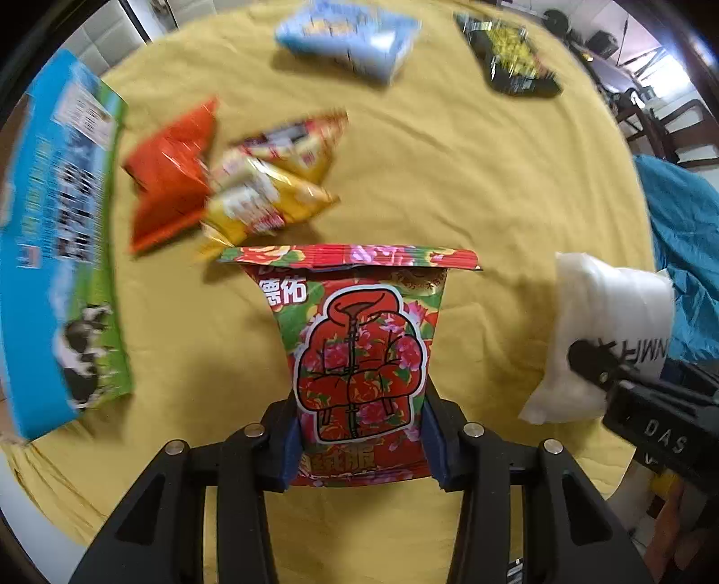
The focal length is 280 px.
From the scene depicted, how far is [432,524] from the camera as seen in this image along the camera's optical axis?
0.552ft

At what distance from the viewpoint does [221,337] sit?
0.146 metres

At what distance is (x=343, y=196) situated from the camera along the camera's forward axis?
14.6 centimetres

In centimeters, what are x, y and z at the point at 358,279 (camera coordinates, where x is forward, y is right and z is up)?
(8.4, -0.1, 0.8)

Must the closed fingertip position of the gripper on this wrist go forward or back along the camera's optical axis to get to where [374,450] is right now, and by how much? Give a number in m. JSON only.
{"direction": "back", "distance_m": 0.039}

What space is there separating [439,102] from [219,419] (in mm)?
256

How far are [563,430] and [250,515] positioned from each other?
242 mm

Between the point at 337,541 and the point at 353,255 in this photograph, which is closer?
the point at 353,255

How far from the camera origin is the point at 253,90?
133 millimetres

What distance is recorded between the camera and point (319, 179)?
13.4 cm

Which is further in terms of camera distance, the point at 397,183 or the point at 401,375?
the point at 397,183

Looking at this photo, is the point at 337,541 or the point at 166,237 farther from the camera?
the point at 337,541

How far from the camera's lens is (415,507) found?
0.164 m

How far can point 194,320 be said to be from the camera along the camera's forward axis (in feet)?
0.471

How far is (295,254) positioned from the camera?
3.17 inches

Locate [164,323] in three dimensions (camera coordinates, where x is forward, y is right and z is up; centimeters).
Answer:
(14.2, -12.4, -1.2)

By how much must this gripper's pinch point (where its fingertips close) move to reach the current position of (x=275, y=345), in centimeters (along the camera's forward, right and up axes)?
(1.9, -4.8, 1.2)

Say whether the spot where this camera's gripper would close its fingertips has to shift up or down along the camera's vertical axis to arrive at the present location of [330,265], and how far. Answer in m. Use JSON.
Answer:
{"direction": "up", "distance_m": 0.046}

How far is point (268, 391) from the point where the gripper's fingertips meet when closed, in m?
0.060

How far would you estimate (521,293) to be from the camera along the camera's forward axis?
15.5 centimetres

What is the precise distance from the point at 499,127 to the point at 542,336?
0.150 m

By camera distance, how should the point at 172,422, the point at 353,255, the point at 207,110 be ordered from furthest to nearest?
the point at 172,422, the point at 207,110, the point at 353,255

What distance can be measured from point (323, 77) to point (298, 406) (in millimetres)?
194

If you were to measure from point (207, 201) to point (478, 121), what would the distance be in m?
0.179

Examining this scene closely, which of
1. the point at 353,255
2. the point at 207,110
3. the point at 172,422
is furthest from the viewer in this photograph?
the point at 172,422

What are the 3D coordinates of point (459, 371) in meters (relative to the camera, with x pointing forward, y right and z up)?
(0.158, 0.060, -0.041)

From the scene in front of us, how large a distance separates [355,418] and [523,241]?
0.487 ft
